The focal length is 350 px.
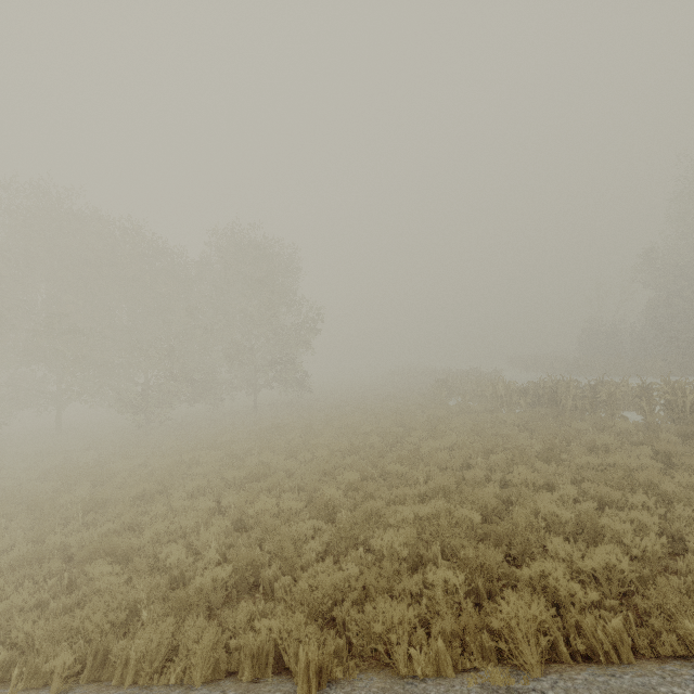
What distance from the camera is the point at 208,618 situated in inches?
213

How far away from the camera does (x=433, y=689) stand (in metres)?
3.45

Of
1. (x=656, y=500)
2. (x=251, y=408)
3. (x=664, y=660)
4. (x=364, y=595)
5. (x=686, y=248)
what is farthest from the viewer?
(x=686, y=248)

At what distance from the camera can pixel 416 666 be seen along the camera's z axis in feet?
12.3

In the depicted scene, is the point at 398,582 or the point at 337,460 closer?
the point at 398,582

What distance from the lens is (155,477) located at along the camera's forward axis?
1152 centimetres

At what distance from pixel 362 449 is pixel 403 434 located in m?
2.21

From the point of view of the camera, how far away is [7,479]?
1280cm

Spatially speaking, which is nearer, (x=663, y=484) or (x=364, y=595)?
(x=364, y=595)

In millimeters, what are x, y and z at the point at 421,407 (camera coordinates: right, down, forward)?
(4723, 3826, 22062)

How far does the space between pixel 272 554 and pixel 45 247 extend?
86.1ft

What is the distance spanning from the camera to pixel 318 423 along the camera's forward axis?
1942cm

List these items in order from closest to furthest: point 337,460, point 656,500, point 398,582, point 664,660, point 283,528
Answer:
point 664,660 → point 398,582 → point 283,528 → point 656,500 → point 337,460

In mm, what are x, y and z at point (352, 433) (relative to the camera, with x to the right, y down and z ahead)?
(280, 4053, 16312)

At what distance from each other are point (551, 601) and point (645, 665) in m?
1.19

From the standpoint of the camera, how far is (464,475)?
9.27m

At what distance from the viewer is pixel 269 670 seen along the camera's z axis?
410cm

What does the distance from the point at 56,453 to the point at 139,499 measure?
925 centimetres

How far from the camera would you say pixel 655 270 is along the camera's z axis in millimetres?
32188

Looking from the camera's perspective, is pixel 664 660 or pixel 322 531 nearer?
pixel 664 660

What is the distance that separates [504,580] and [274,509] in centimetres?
495
